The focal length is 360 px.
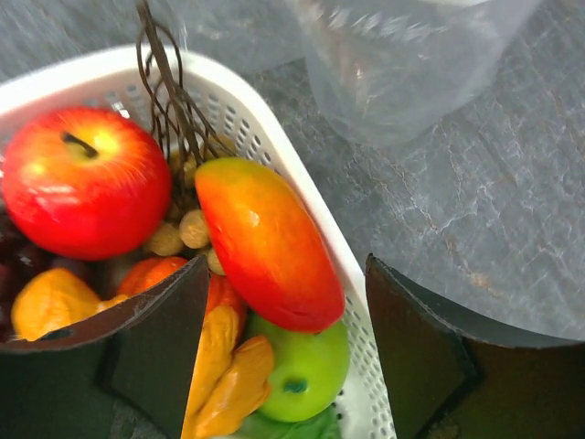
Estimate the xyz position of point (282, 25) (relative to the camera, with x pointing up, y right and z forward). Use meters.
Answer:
(0.157, -0.006, 0.285)

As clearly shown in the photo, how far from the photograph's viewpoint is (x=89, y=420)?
0.064 m

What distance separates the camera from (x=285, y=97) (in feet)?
0.941

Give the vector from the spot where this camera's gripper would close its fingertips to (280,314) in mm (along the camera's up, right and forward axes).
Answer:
(-30, -4, 44)

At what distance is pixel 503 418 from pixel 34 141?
0.198m

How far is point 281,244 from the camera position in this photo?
0.591 feet

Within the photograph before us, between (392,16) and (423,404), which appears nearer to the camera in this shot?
(423,404)

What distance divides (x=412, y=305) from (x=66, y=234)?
159mm

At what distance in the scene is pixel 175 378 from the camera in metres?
0.108

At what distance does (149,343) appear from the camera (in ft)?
0.286

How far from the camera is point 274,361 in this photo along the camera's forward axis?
20.9cm

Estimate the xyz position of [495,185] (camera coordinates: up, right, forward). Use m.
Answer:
(0.032, 0.189, 0.327)

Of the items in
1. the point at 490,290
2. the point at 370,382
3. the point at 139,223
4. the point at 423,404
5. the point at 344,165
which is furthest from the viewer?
the point at 490,290

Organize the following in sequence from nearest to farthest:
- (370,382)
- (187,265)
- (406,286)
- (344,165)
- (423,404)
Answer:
(423,404)
(406,286)
(187,265)
(370,382)
(344,165)

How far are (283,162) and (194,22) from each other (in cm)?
15.6

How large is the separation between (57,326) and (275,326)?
0.366 ft

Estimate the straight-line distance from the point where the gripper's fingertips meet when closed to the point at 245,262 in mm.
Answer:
40

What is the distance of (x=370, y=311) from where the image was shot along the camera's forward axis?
14.2cm

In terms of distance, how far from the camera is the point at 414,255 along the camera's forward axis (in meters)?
0.312

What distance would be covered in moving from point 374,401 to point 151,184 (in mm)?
235

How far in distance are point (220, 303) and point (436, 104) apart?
0.822 feet

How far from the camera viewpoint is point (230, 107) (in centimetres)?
20.4

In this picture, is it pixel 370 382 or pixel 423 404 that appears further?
pixel 370 382

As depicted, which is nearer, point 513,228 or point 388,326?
point 388,326

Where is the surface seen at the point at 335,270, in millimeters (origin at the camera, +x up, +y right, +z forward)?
(-28, 25, 202)

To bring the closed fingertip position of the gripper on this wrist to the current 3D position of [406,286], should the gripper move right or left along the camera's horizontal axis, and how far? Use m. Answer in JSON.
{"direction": "right", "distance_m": 0.038}

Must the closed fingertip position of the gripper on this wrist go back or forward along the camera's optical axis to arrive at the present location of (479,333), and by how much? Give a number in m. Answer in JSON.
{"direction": "back", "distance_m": 0.074}
